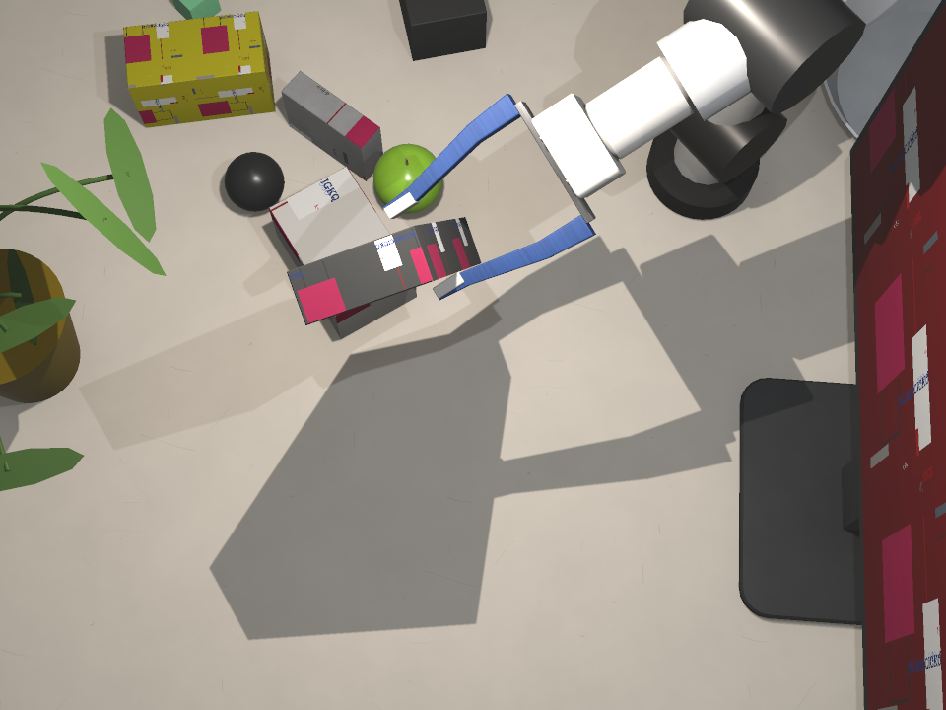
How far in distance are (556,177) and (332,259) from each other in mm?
473

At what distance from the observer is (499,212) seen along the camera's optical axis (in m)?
1.255

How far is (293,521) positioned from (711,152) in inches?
19.54

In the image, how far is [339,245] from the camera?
3.847 ft

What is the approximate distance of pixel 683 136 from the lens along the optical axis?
1.160 meters

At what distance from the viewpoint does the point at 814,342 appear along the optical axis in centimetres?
121.5

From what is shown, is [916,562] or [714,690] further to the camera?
[714,690]

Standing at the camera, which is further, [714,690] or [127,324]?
[127,324]

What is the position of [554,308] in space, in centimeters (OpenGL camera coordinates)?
(7.7, 4.4, -122.3)

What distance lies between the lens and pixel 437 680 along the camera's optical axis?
3.645 feet

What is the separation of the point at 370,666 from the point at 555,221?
45.4 centimetres

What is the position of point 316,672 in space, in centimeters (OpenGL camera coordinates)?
(-13.5, -27.3, -111.2)

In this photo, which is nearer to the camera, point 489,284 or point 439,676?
point 439,676

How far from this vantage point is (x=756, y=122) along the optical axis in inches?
44.19

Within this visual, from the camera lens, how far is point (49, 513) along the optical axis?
1.154 m

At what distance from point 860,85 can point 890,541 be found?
1.730 ft

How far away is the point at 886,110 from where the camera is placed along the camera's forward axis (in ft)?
3.520
